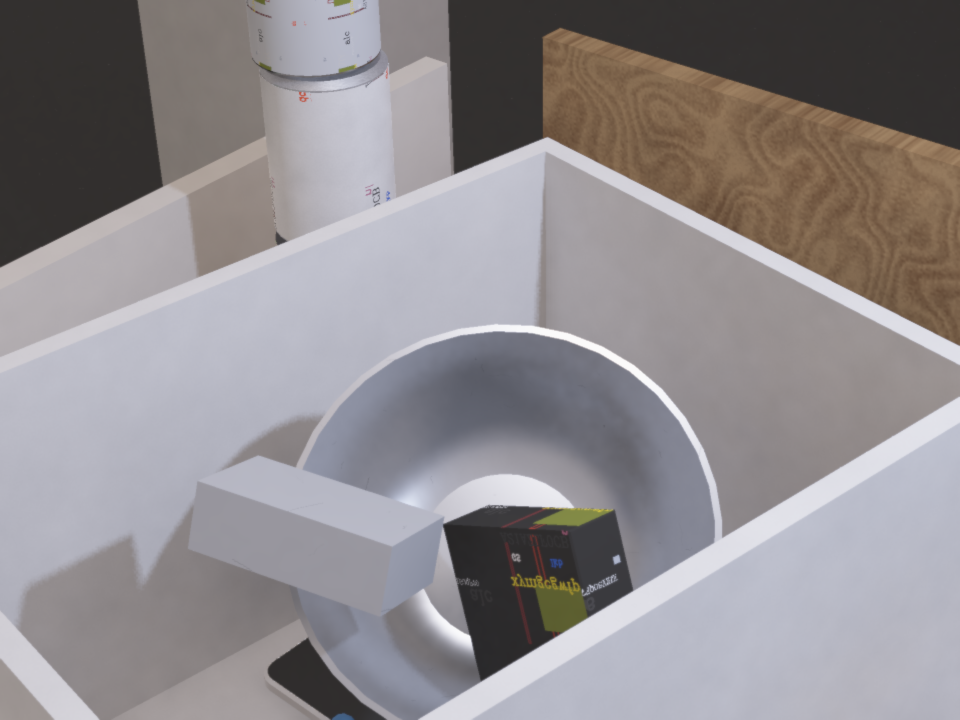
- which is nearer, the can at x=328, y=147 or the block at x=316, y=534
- I'd say the block.
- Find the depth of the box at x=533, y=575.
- Roughly 29.0 inches.
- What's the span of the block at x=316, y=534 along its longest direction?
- 4.1 inches, roughly.
